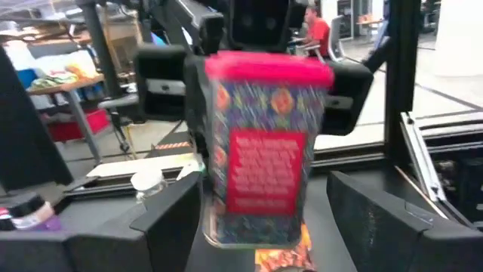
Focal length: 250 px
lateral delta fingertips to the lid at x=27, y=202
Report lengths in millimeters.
342 millimeters to the left.

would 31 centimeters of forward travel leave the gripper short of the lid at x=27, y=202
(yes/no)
No.

